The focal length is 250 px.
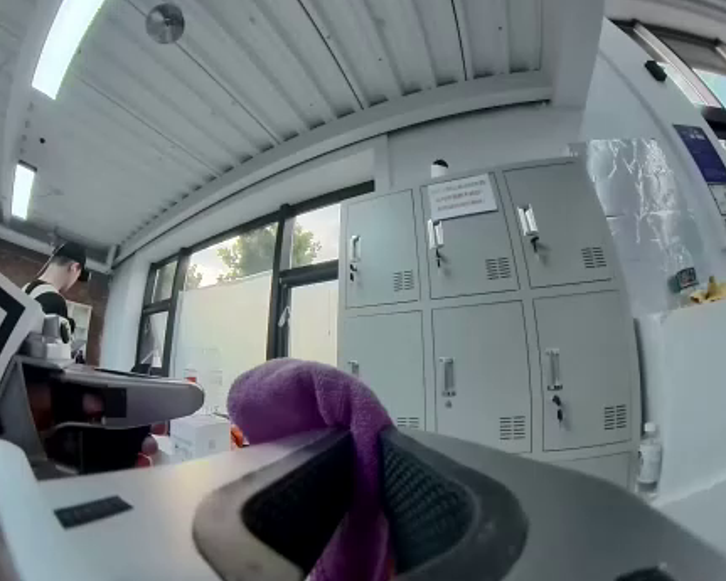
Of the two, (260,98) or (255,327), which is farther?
(255,327)

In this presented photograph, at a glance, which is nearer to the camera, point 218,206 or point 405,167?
point 405,167

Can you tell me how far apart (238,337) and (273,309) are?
46.3cm

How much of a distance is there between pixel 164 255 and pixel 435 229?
321.5 centimetres

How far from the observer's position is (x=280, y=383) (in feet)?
0.357

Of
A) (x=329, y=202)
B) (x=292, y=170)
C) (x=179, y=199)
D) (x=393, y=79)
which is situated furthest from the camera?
(x=179, y=199)

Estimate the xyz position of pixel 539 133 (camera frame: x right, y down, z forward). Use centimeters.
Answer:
(93.6, -84.3, 106.4)

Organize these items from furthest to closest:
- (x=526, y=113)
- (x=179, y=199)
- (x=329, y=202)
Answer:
1. (x=179, y=199)
2. (x=329, y=202)
3. (x=526, y=113)

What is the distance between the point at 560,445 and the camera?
484mm

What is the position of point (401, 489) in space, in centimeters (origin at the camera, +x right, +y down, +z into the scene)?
(1.4, 7.3, 7.9)

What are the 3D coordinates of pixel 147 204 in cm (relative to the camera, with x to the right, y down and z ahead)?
(-222.6, -88.9, 211.8)

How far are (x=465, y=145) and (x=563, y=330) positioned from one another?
3.680 ft

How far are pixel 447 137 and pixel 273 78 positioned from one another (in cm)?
107.2

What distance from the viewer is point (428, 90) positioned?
1.277 m

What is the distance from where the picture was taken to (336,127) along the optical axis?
1.483 metres

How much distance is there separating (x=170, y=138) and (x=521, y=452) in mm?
2572

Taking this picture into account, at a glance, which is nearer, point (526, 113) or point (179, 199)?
point (526, 113)

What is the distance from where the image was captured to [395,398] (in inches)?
27.21

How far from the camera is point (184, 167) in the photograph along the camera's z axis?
5.794 feet

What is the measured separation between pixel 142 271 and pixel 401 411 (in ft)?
11.987

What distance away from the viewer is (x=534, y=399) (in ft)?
1.784

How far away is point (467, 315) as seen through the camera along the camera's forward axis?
0.669m

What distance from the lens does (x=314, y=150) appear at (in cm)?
155.2
